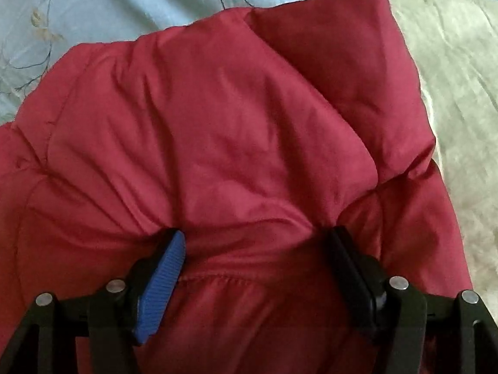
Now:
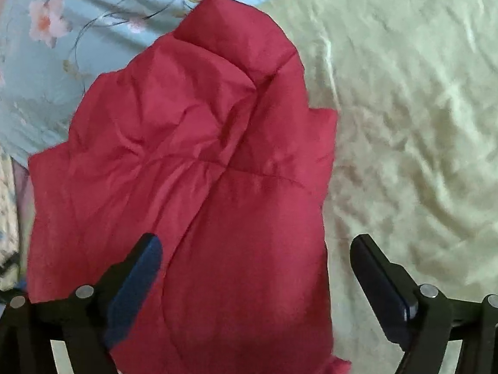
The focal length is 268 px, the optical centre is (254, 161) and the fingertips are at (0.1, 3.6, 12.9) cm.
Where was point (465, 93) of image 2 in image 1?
out of view
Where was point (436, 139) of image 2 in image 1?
out of view
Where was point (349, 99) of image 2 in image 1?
[459, 196]
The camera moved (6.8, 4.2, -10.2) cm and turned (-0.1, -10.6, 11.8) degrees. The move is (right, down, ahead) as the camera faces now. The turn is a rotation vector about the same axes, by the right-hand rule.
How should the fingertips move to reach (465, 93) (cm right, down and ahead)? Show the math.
Same point in image 1: out of view, so can't triangulate
Depth by eye ≈ 13.7 cm
Right of the camera ≈ 14.5 cm
Down from the camera ≈ -4.7 cm
Offset = (right, down, depth) - fingertips = (14.5, -4.7, 13.7) - (0.1, 3.6, 12.9) = (14.4, -8.3, 0.8) cm
Between the fingers? no
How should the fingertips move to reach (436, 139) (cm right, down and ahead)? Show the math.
Same point in image 1: out of view, so can't triangulate
Depth by eye ≈ 14.1 cm
Right of the camera ≈ 11.6 cm
Down from the camera ≈ -1.4 cm
Offset = (right, down, depth) - fingertips = (11.6, -1.4, 14.1) - (0.1, 3.6, 12.9) = (11.5, -5.0, 1.2) cm
Between the fingers? no
